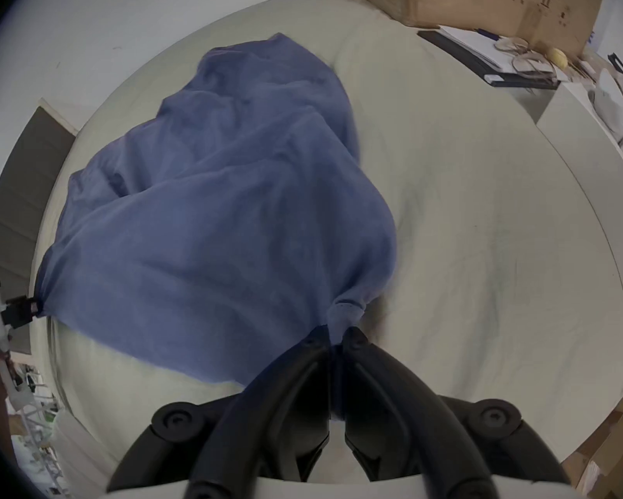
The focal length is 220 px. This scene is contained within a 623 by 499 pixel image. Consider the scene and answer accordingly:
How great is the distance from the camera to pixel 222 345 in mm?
134

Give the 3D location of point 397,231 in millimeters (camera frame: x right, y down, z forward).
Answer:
(53, -11, 130)

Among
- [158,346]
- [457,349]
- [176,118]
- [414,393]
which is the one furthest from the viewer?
[176,118]

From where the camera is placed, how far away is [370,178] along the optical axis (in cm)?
14.3

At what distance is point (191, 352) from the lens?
136 mm

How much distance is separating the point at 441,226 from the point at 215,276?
0.508 feet

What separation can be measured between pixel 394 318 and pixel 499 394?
3.70 inches

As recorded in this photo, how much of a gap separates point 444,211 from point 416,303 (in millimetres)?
63

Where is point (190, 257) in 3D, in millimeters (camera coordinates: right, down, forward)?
(-91, 7, 151)

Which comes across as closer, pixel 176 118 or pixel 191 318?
pixel 191 318

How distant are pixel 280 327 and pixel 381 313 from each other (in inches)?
2.43

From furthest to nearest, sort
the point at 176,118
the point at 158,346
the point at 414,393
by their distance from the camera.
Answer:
the point at 176,118, the point at 158,346, the point at 414,393

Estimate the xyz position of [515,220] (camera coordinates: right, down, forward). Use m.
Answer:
(0.144, -0.019, 0.110)

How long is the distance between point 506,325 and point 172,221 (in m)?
0.251

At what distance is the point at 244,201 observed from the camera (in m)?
0.154

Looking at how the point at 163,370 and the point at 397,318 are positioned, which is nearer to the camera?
the point at 397,318

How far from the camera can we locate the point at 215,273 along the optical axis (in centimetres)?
14.7

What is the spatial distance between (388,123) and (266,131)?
0.100m

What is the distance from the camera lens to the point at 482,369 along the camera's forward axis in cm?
9.5

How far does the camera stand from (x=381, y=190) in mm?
139

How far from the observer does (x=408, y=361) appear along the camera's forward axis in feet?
0.358

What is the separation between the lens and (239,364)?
130 millimetres

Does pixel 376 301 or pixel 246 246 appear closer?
pixel 376 301
